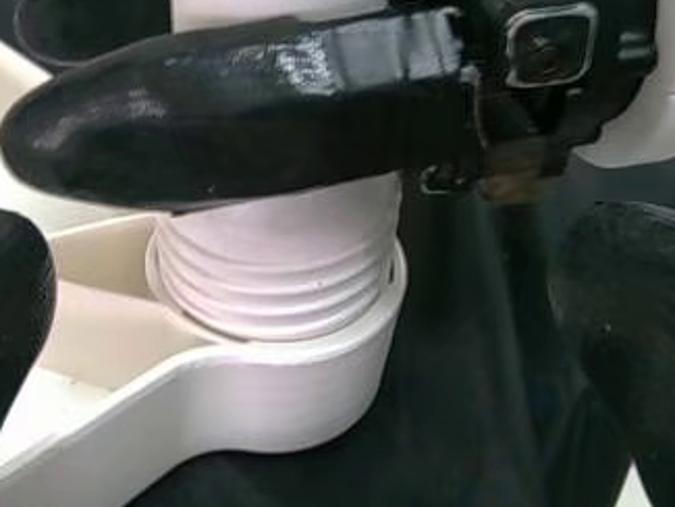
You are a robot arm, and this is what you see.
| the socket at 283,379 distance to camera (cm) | 16.5 |
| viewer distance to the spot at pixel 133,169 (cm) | 10.9 |
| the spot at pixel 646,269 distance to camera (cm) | 8.7 |
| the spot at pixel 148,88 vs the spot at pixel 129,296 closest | spot at pixel 148,88 |
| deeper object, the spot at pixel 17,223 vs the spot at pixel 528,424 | spot at pixel 528,424 |
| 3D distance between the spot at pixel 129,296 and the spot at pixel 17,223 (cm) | 8.9 |
